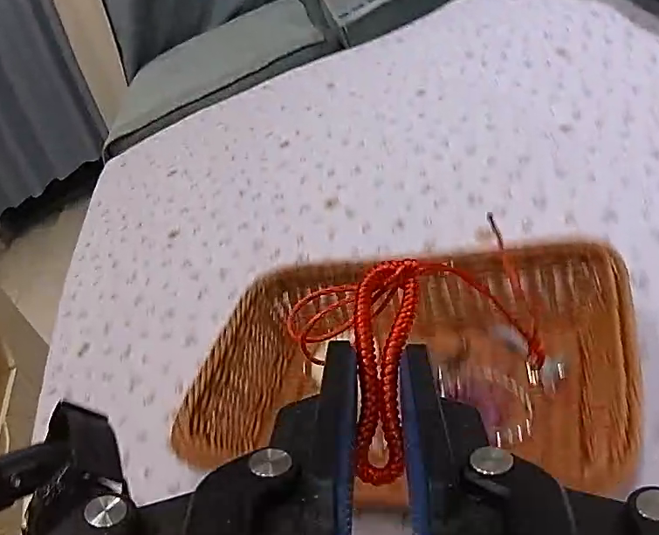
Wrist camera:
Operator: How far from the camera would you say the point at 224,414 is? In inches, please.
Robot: Approx. 14.8 inches
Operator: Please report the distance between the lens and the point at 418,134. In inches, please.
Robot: Approx. 26.4 inches
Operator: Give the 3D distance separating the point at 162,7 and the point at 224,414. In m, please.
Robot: Approx. 2.185 meters
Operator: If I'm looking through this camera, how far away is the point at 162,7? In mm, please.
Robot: Approx. 2060 millimeters
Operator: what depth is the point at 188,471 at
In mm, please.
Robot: Approx. 385 millimeters
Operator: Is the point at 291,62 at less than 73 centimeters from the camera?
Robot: No
